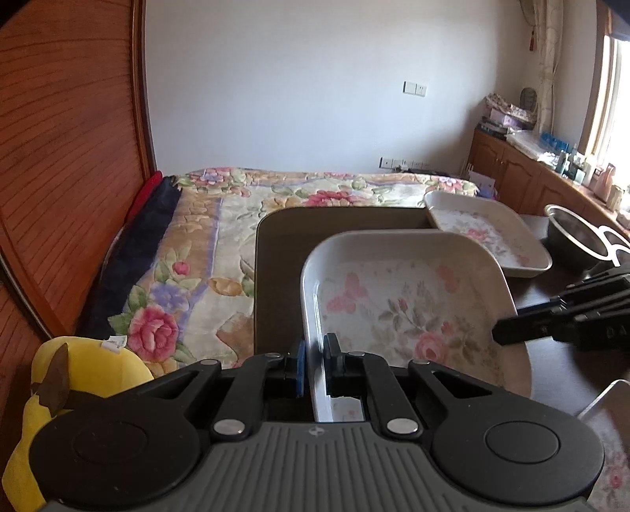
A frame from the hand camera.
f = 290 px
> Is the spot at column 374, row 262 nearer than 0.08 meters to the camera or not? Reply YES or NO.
NO
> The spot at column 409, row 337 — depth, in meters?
Its depth is about 0.17 meters.
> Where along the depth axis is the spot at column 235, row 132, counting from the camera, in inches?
Close to 68 inches.
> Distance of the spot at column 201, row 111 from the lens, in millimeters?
Close to 1598 millimeters.
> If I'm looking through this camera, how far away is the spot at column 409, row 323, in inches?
The spot at column 409, row 323 sits about 7 inches away.
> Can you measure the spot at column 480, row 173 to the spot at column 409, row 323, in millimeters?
Approximately 2083 millimeters.
